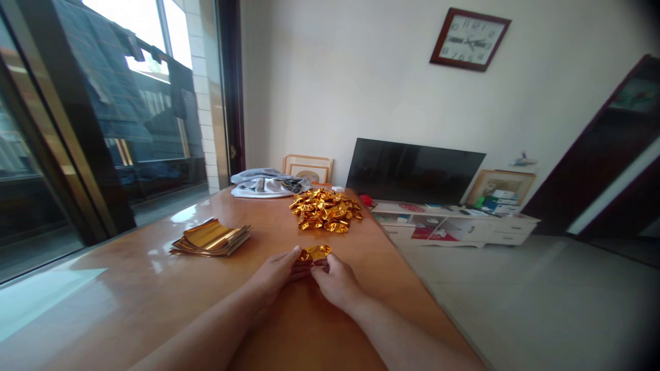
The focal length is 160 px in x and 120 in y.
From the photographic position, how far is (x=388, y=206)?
1.609 m

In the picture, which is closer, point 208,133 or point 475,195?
point 208,133

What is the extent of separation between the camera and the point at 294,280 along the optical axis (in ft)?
1.172

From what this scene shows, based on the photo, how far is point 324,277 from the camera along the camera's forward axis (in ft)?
1.021

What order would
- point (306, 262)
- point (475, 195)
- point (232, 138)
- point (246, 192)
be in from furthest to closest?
1. point (475, 195)
2. point (232, 138)
3. point (246, 192)
4. point (306, 262)

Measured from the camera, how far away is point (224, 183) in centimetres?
145.8

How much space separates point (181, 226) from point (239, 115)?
3.780 feet

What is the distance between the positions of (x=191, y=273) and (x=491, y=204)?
267.8 cm

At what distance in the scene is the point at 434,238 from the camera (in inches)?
70.81

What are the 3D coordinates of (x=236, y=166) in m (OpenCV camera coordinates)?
(-0.833, -0.281, 1.447)

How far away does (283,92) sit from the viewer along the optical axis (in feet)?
4.214

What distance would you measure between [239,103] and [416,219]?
2288 millimetres

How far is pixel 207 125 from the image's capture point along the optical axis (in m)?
1.257

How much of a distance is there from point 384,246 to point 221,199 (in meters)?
1.551

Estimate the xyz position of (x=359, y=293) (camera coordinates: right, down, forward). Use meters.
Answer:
(0.047, 0.229, 0.275)

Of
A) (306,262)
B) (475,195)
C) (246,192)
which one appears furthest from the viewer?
(475,195)

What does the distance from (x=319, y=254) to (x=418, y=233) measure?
5.689 ft

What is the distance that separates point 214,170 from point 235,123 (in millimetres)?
568

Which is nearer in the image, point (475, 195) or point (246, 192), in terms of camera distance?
point (246, 192)

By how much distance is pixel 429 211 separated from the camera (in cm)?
167.1

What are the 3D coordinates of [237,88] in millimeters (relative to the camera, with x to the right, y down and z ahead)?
(-670, -961, 1173)

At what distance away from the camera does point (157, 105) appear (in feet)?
10.714
